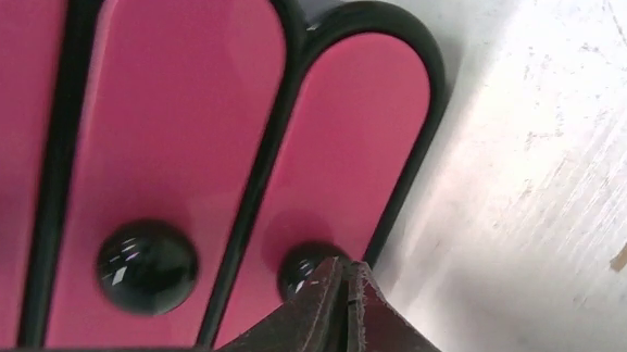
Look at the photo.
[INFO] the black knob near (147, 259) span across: 29 millimetres
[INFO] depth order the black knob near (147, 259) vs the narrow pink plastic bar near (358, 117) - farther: the narrow pink plastic bar
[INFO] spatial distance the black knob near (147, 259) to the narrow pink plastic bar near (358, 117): 82 millimetres
